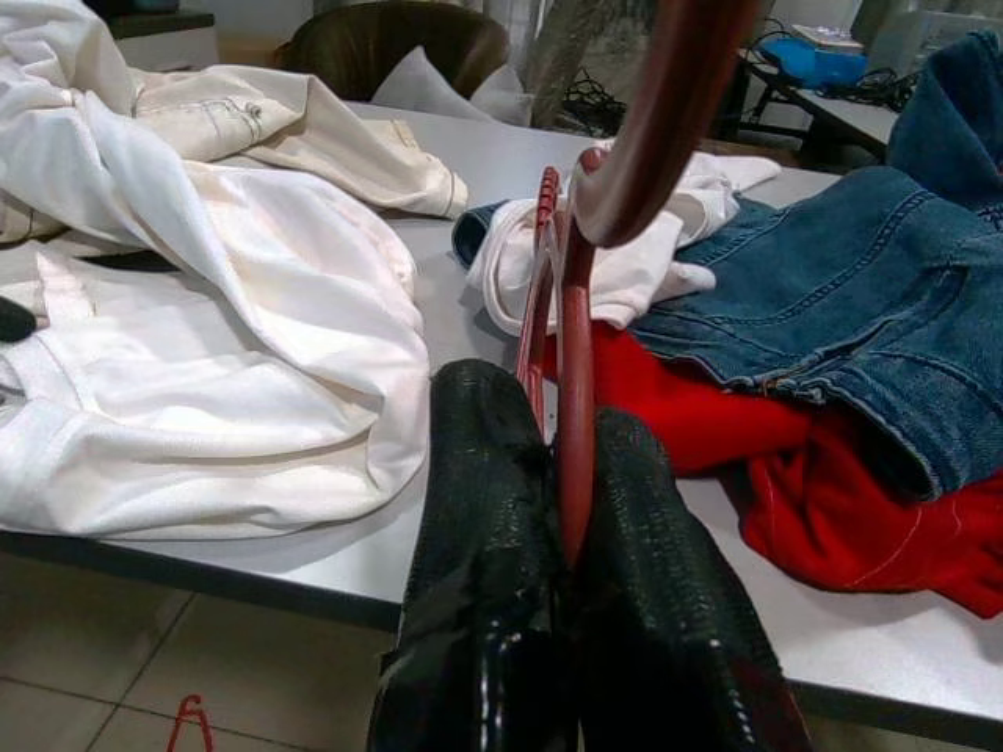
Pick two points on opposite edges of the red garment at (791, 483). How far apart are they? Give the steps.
True span ≈ 6.0 cm
Opposite edges: (766, 555), (819, 409)
Apparent span = √((819 - 766)² + (555 - 409)²) = 155 px
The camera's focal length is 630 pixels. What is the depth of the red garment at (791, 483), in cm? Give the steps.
Distance from the camera = focal length × true span / apparent span = 630 × 6.0 / 155 = 24.4 cm
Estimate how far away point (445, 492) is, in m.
0.07
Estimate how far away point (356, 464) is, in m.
0.25
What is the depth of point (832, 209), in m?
0.38
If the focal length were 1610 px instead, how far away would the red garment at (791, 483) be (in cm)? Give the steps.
Distance from the camera = focal length × true span / apparent span = 1610 × 6.0 / 155 = 62.3 cm
